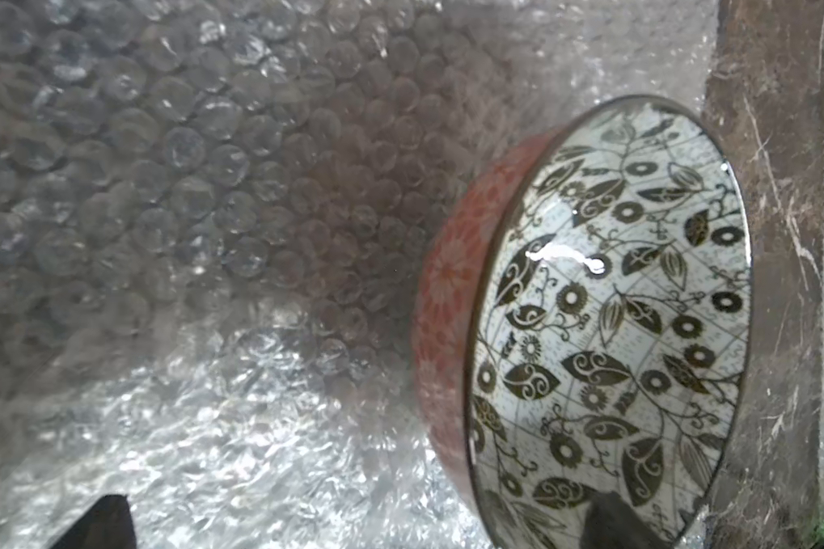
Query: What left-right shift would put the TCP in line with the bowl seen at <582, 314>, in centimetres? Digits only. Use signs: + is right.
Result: +8
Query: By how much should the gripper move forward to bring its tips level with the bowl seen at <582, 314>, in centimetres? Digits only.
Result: 9
